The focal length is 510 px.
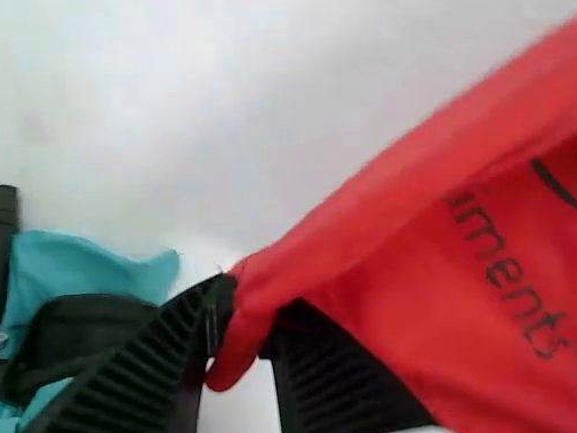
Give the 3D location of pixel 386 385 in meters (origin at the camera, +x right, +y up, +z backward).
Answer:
(0.017, -0.030, -0.093)

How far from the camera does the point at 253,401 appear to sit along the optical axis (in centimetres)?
25.0

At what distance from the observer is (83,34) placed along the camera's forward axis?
0.25 m

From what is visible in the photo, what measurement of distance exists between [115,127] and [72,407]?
19.0cm

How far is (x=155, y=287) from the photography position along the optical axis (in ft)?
0.81

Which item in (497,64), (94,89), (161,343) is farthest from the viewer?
(94,89)

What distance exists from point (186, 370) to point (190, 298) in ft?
0.08

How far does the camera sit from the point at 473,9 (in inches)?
8.23

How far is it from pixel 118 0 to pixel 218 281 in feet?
0.59

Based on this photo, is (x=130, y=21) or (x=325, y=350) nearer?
(x=325, y=350)

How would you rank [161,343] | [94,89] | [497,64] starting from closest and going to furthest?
1. [161,343]
2. [497,64]
3. [94,89]

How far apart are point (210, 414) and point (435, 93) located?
0.18 meters

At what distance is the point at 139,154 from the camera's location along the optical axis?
0.818 ft

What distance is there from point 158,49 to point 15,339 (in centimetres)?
16.5

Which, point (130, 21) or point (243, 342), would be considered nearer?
point (243, 342)

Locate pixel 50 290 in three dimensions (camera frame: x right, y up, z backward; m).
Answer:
(-0.119, -0.037, -0.256)

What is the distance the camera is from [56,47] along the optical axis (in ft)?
0.83

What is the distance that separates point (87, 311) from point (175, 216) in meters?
0.07

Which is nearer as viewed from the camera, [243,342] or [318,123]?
[243,342]

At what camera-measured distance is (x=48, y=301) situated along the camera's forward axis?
0.26 meters

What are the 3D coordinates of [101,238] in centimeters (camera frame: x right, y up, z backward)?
(-9.5, -1.1, -25.9)

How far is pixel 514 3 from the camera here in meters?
0.21

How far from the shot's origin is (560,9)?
203 mm
